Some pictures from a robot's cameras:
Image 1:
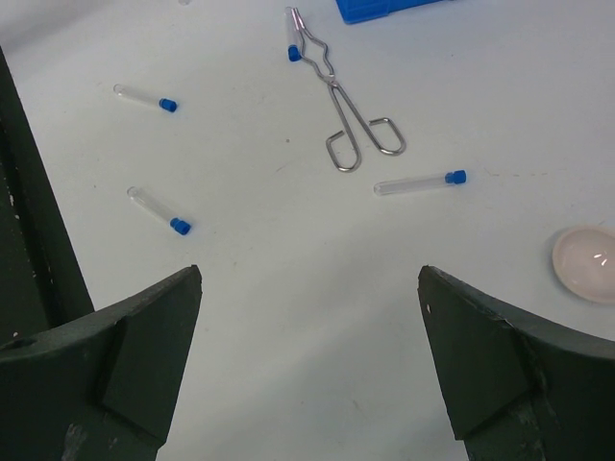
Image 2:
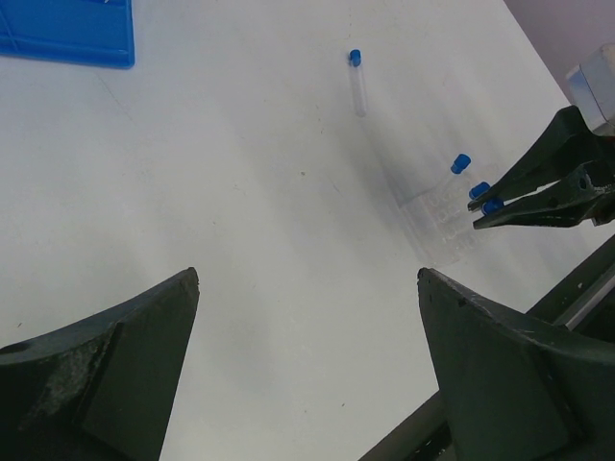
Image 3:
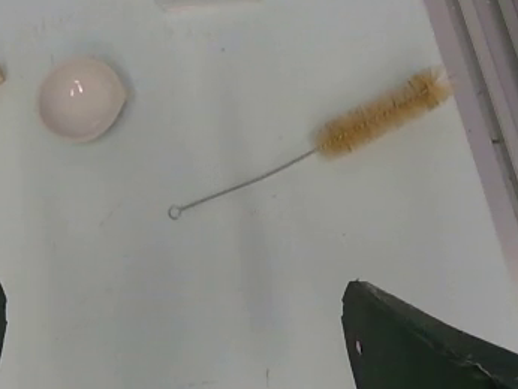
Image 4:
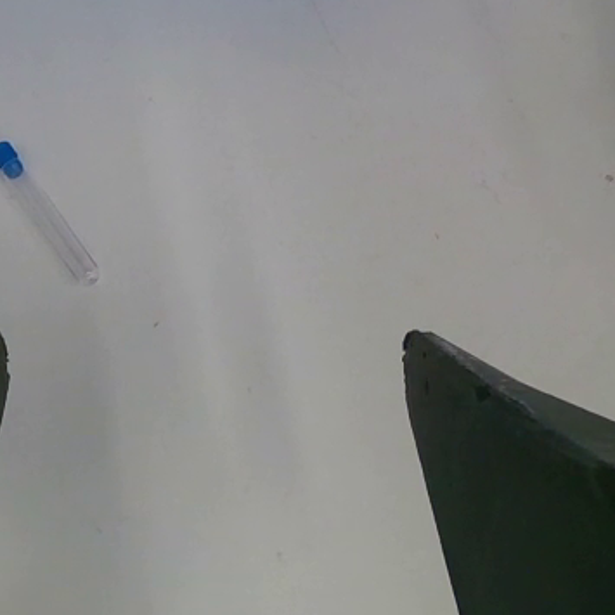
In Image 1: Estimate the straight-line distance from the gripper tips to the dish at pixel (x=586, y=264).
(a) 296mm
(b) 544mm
(a) 296mm

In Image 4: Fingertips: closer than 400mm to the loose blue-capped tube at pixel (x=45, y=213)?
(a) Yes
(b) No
(a) Yes

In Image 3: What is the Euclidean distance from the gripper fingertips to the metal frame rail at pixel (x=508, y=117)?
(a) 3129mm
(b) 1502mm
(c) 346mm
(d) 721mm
(c) 346mm

